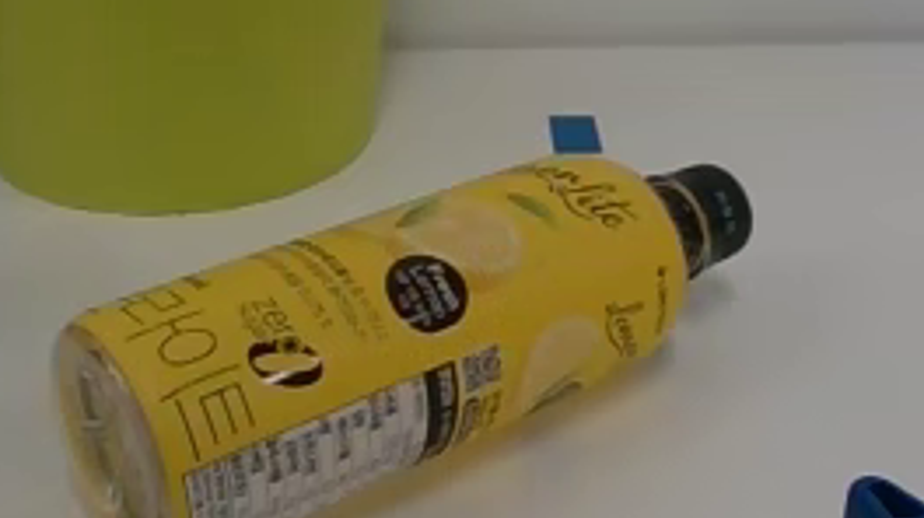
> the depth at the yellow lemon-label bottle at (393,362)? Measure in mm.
318 mm.
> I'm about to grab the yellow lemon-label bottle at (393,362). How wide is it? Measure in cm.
6.5 cm
